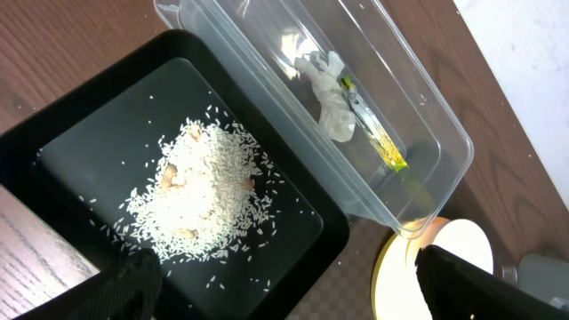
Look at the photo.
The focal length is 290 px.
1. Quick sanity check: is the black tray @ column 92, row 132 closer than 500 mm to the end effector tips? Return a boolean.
true
